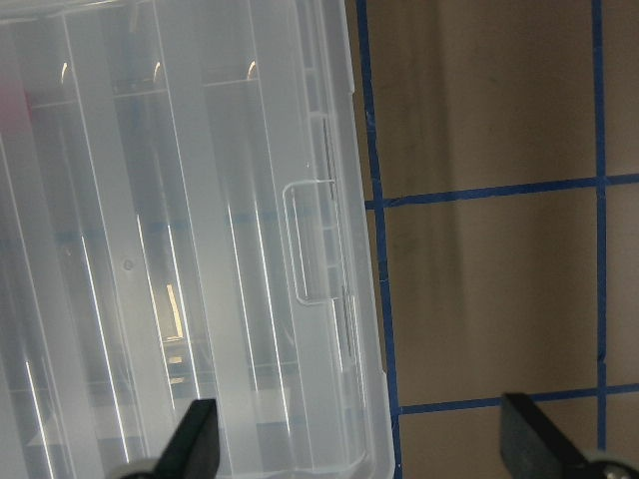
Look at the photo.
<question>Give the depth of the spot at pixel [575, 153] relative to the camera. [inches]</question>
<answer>19.0 inches</answer>
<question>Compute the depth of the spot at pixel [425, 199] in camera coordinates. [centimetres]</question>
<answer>49.1 centimetres</answer>
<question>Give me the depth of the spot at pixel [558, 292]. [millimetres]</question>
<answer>507 millimetres</answer>
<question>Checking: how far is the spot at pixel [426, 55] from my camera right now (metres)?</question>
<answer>0.468 metres</answer>
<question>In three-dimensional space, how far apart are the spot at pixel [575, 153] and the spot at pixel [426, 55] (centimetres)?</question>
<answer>18.7 centimetres</answer>
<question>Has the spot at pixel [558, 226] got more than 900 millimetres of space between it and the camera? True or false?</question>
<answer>false</answer>
